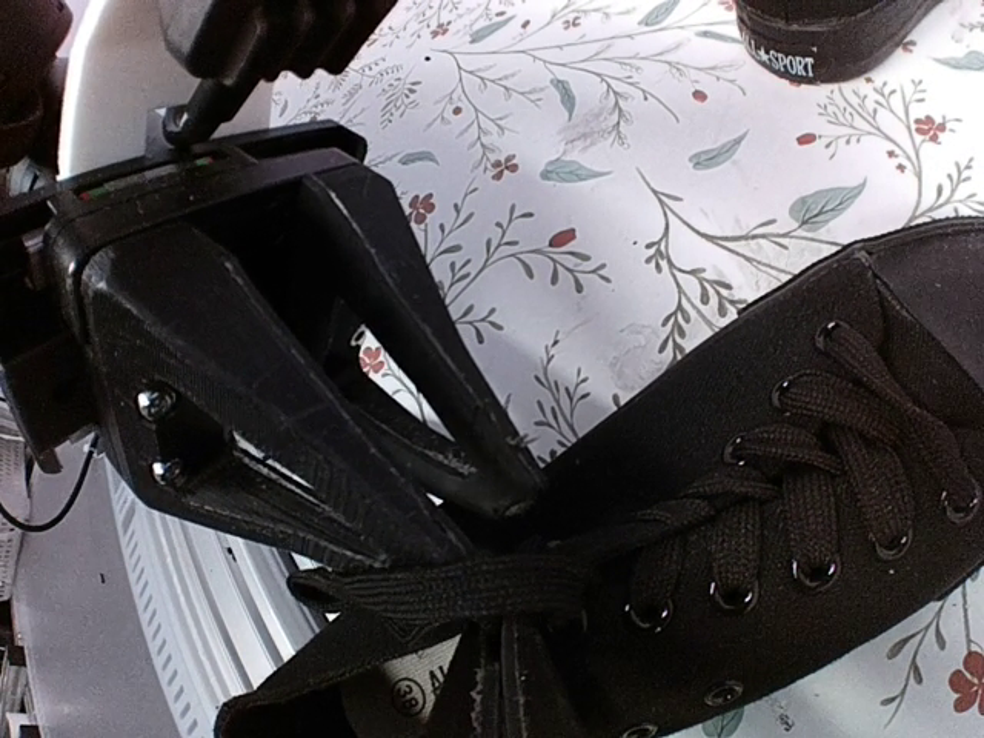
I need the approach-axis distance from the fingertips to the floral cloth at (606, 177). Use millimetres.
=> 142 mm
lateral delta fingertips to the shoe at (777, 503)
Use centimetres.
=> Right by 5.1 cm
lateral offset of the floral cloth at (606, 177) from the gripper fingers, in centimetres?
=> Right by 4.3 cm
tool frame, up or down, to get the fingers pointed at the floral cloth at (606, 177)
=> Up
